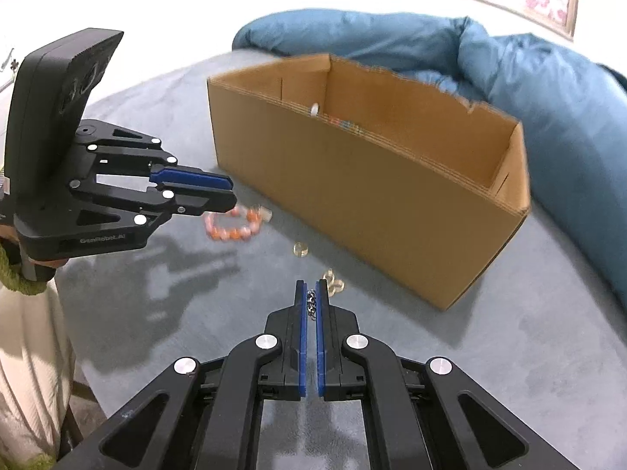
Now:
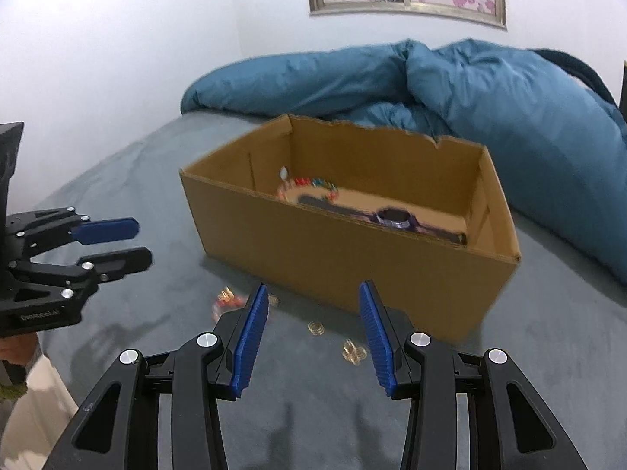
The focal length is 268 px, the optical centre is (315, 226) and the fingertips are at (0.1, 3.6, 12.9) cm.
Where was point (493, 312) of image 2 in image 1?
[490, 289]
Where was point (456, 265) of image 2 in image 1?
[464, 207]
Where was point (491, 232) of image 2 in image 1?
[505, 190]
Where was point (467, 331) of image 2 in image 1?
[459, 296]
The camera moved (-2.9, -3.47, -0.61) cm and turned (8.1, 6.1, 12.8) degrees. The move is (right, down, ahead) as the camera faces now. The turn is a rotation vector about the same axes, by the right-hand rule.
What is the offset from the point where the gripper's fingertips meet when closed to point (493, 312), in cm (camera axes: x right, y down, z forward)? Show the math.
Match in image 1: (490, 289)
Lens distortion: too large to triangulate
Depth ~ 22.3 cm
Right of the camera ~ 18.6 cm
Down from the camera ~ 9.0 cm
From the fingertips = (right, down, depth) - fingertips = (18.6, 9.0, 22.3) - (0.1, 3.6, 12.9) = (18.5, 5.4, 9.4) cm
If I closed now, would that point be between the fingertips? no
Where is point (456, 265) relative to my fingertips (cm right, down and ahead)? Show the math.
Match in image 1: (464, 207)
Lens distortion: too large to triangulate
Depth ~ 15.1 cm
Right of the camera ~ 8.9 cm
Down from the camera ~ 2.5 cm
From the fingertips = (right, down, depth) - fingertips = (8.9, 2.5, 15.1) - (0.1, 3.6, 12.9) = (8.8, -1.1, 2.2) cm
If I closed now, would that point be between the fingertips? no
